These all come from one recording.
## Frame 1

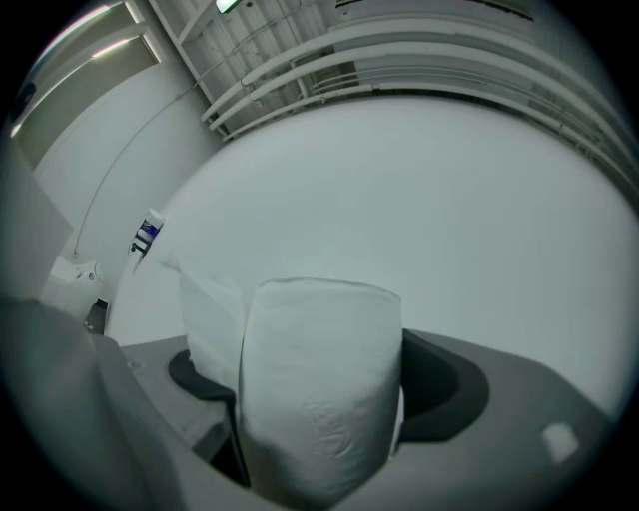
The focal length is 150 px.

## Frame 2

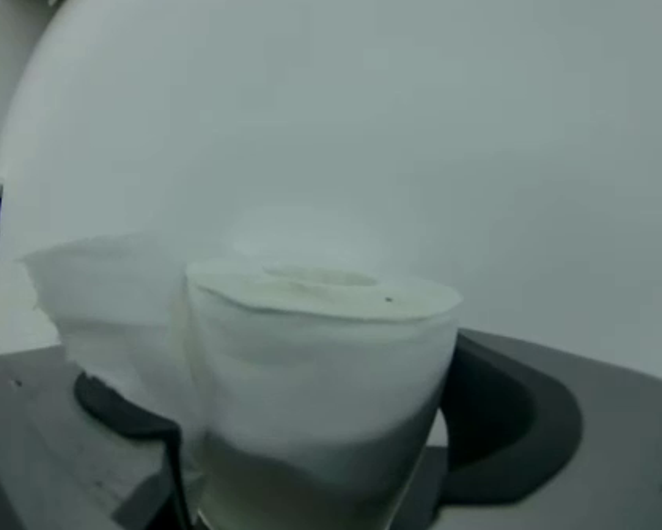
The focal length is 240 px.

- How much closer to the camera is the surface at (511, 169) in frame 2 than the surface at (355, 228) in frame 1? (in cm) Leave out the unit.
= 7.6
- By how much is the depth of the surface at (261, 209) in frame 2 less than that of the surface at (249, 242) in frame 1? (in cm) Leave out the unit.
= 10.5
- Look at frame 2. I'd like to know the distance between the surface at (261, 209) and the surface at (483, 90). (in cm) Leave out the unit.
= 18.7
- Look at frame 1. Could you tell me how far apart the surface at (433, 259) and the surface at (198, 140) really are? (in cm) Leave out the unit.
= 261.9
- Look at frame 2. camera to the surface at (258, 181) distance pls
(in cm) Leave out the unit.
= 15.9
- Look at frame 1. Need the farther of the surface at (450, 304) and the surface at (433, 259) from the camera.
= surface at (433, 259)
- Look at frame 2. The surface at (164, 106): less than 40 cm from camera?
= Yes
